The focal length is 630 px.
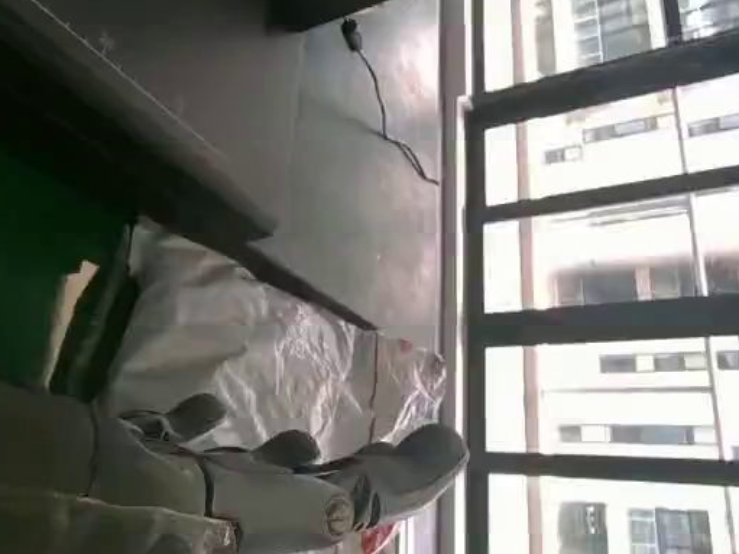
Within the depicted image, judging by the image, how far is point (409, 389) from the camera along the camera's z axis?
55.6 centimetres

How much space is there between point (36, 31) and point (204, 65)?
0.346 ft

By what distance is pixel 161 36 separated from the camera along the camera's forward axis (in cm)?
29.7

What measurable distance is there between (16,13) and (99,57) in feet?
0.13

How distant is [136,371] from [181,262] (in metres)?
0.07

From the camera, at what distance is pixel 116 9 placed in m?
0.27

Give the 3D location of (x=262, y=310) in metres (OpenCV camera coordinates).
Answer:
(-0.072, 0.022, 0.414)

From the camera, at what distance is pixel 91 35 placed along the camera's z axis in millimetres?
255

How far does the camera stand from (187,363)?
0.36 m

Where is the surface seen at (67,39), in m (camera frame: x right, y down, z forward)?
(-0.124, -0.098, 0.244)

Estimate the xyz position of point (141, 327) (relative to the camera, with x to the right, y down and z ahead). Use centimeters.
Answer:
(-13.6, 3.0, 35.8)

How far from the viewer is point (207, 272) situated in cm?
38.8

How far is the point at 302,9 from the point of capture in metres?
0.41

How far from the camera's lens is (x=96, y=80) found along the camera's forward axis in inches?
10.15

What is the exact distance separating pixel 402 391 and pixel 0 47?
1.341 feet

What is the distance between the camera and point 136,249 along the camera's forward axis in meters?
0.38
